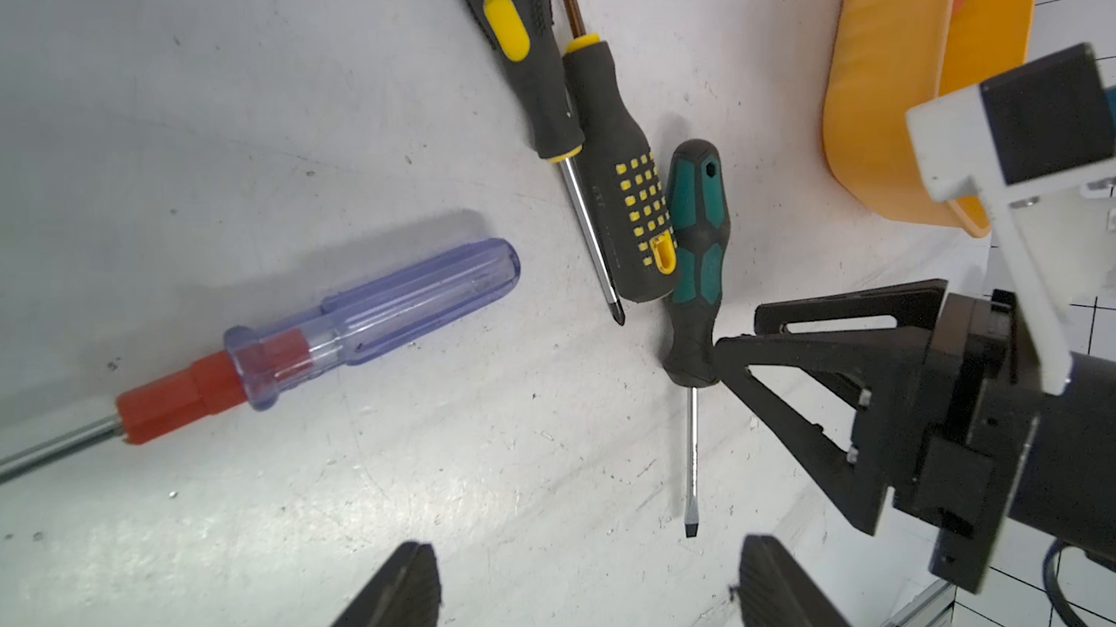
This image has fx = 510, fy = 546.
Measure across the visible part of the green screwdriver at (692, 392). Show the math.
Actual size ≈ 17.9 cm
Edges: (688, 537), (701, 140)
Size in the image = √((701 − 688)² + (537 − 140)²) = 397 px
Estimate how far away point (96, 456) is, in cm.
11.7
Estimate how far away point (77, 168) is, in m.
0.111
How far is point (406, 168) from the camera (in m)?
0.157
